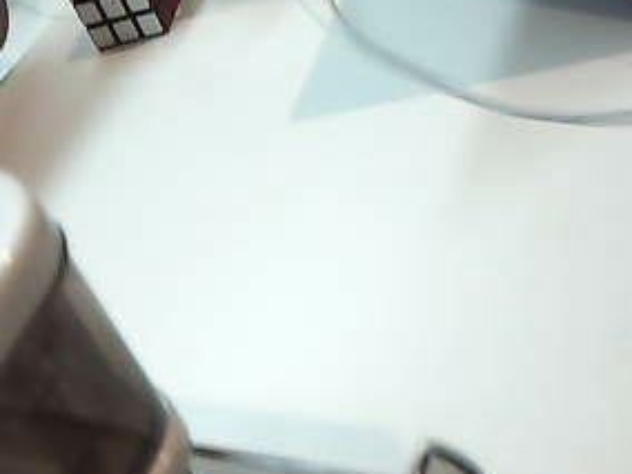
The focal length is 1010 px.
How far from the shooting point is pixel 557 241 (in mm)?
450

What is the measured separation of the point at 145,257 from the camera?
54.4 cm

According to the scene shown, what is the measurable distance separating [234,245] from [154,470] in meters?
0.357

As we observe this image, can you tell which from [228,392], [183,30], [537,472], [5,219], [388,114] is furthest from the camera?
[183,30]

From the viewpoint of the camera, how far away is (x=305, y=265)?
0.494 meters

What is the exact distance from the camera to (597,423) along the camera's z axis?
377mm

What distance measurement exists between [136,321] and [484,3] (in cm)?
27.1

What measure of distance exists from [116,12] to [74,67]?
5.9cm

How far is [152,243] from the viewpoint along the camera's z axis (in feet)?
1.802

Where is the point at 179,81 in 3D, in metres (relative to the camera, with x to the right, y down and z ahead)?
(-0.089, -0.101, 0.662)

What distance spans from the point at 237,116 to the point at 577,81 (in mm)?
196

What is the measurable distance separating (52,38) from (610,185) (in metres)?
0.472

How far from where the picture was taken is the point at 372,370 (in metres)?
0.432

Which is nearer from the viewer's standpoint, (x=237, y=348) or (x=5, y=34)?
(x=237, y=348)

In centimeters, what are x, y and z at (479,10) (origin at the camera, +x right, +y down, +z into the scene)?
(9.1, -12.7, 59.8)

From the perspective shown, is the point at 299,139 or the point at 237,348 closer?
the point at 237,348

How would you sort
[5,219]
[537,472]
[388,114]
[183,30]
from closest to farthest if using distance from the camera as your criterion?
[5,219], [537,472], [388,114], [183,30]

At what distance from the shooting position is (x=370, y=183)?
1.712 ft

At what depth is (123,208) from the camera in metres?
0.583

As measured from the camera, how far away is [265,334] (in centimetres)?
47.0

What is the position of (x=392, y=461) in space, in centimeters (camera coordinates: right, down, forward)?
(3.0, 8.9, 39.5)

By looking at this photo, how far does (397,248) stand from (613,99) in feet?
0.414
